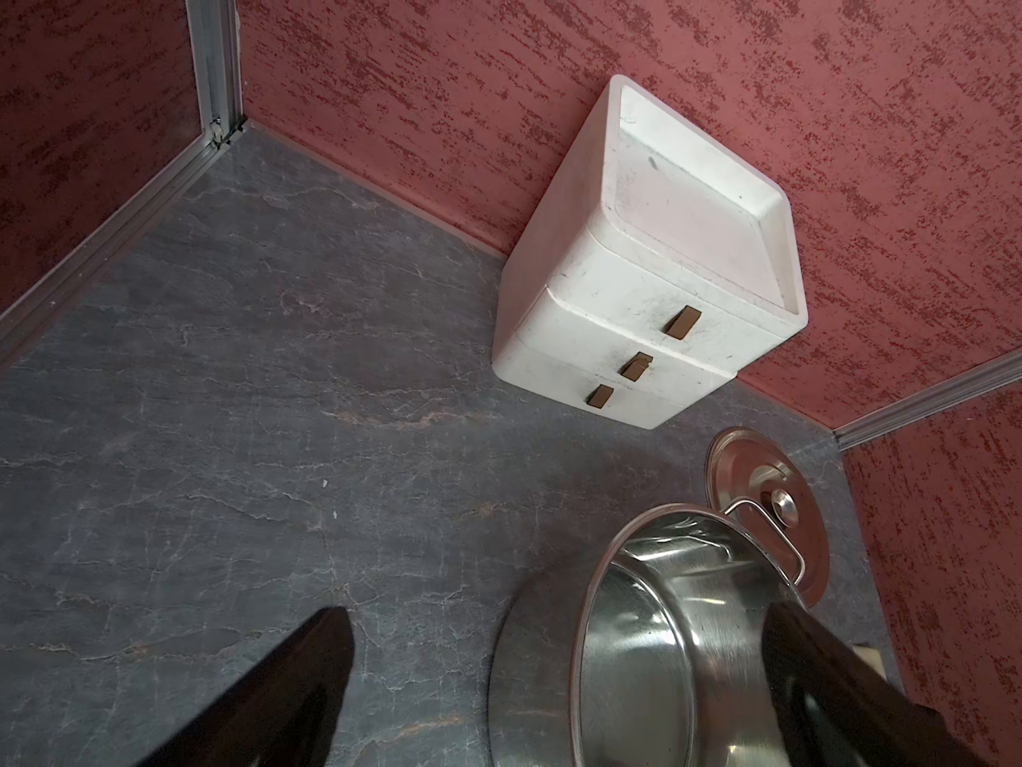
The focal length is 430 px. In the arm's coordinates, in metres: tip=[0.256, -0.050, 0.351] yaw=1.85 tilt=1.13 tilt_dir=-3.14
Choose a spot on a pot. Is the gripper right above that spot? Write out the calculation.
Pot: at (628, 677)
Going straight down, the gripper lands at: (347, 670)
Error right in the picture ≈ 0.277 m
Error up in the picture ≈ -0.005 m
Picture right, in the arm's axes = (cos(yaw), sin(yaw)) = (cos(1.85), sin(1.85)) = (-0.276, 0.961)
Picture up, in the arm's axes = (-sin(yaw), cos(yaw)) = (-0.961, -0.276)
Move = error right × picture right + error up × picture up = 0.277 × (-0.276, 0.961) + (-0.005) × (-0.961, -0.276) = (-0.072, 0.268) m
Goal = tip + move = (0.256, -0.050) + (-0.072, 0.268) = (0.184, 0.218) m
Length of the move = √((-0.072)² + 0.268²) = 0.278 m
Lined up (within 0.02 m)? 0.278 ≥ 0.02, so no
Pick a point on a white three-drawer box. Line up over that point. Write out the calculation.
White three-drawer box: at (649, 291)
Going straight down, the gripper lands at: (347, 670)
Error right in the picture ≈ 0.173 m
Error up in the picture ≈ 0.285 m
Picture right, in the arm's axes = (cos(yaw), sin(yaw)) = (cos(1.85), sin(1.85)) = (-0.276, 0.961)
Picture up, in the arm's axes = (-sin(yaw), cos(yaw)) = (-0.961, -0.276)
Move = error right × picture right + error up × picture up = 0.173 × (-0.276, 0.961) + 0.285 × (-0.961, -0.276) = (-0.322, 0.088) m
Goal = tip + move = (0.256, -0.050) + (-0.322, 0.088) = (-0.066, 0.038) m
Length of the move = √((-0.322)² + 0.088²) = 0.334 m
Lined up before moving (within 0.02 m)? 0.334 ≥ 0.02, so no
